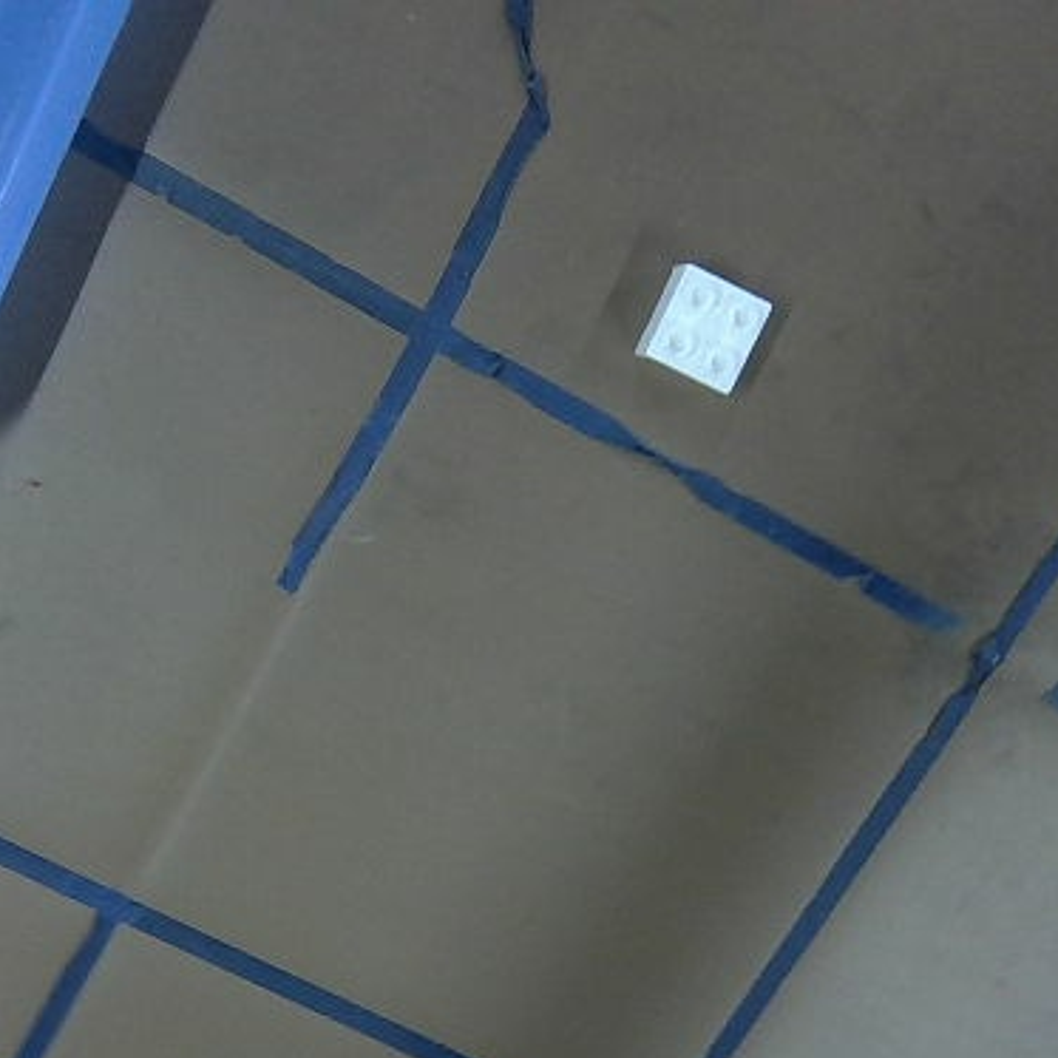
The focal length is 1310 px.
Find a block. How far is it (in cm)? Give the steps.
Location: (707, 324)
Edge pixels: (658, 306), (751, 349)
Span in pixels = sqrt((751 - 658)**2 + (349 - 306)**2) = 102 px
Actual span ~ 3.4 cm
Depth = focal length * actual span / span in pixels = 1310 * 3.4 / 102 = 43.7 cm
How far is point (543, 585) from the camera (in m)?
0.475
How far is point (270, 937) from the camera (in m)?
0.505
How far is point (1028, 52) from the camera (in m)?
0.436
